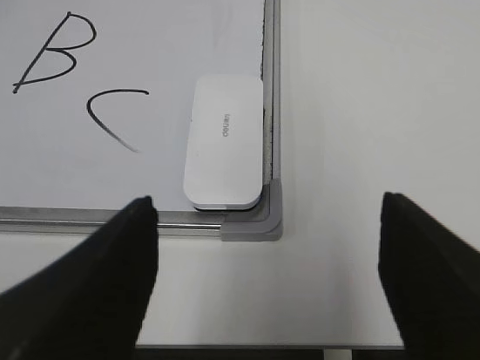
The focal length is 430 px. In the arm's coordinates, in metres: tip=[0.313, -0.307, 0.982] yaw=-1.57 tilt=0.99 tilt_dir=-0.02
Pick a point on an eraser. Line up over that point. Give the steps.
Eraser: pixel (225, 140)
Going straight down, the gripper lands at: (250, 331)
Gap right in the image ≈ -0.023 m
Gap up in the image ≈ 0.142 m
Image right, in the arm's axes = (cos(yaw), sin(yaw)) = (cos(-1.57), sin(-1.57)) = (0.001, -1.000)
Image up, in the arm's axes = (-sin(yaw), cos(yaw)) = (1.000, 0.001)
Move = gap right × image right + gap up × image up = -0.023 × (0.001, -1.000) + 0.142 × (1.000, 0.001) = (0.142, 0.023) m
Target = tip + move = (0.313, -0.307) + (0.142, 0.023) = (0.455, -0.284) m
Distance to move = √(0.142² + 0.023²) = 0.144 m
Lined up before the move (within 0.02 m)? 0.144 ≥ 0.02, so no
